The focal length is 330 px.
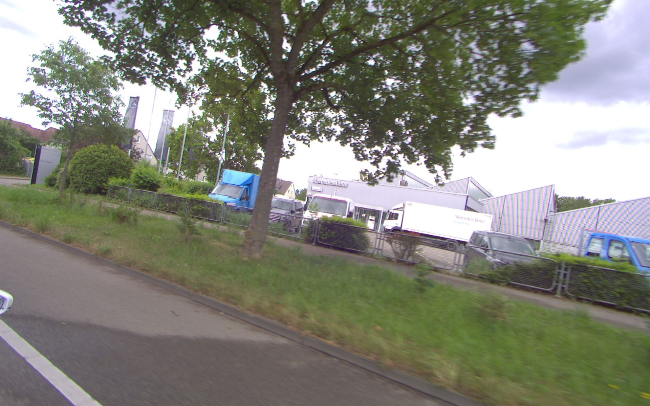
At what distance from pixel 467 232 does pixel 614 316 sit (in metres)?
22.5

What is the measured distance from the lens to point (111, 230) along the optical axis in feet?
26.8

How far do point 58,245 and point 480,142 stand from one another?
8.67 meters

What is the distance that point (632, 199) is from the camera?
33979mm

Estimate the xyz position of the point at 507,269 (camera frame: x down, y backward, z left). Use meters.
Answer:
(1.49, -9.08, -4.92)

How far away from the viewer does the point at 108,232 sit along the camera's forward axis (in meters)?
8.19

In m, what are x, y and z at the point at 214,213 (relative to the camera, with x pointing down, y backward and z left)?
(0.08, -15.79, 5.30)

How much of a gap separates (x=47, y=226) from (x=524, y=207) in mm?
43379

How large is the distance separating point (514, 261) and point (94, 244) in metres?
10.1

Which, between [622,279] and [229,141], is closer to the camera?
[622,279]

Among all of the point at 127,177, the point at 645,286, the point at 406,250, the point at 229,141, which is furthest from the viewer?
the point at 229,141

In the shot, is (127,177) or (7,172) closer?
(127,177)

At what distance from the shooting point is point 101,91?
12023mm

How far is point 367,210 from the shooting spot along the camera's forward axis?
39.1m

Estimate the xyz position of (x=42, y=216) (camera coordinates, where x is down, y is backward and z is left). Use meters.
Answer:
(0.11, -9.29, 7.91)

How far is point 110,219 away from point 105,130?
447 centimetres

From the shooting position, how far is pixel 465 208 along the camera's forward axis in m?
33.8

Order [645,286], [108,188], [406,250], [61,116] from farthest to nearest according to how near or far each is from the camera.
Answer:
[108,188] → [61,116] → [406,250] → [645,286]

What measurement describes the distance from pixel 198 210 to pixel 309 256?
920cm

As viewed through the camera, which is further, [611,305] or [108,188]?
[108,188]

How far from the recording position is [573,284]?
27.2 feet

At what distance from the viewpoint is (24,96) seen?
10.4 metres

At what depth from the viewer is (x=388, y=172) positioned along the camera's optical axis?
8579mm
